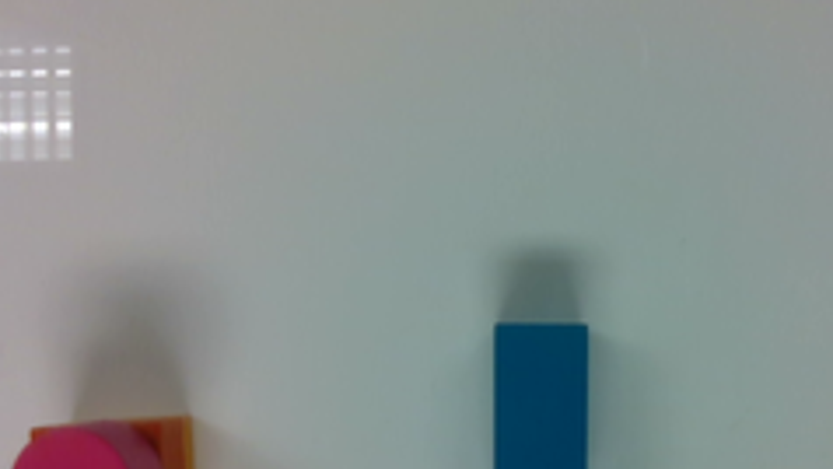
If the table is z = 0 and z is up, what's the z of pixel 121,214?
Its height is 0.0 cm.

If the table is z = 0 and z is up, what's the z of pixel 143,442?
Its height is 3.6 cm.

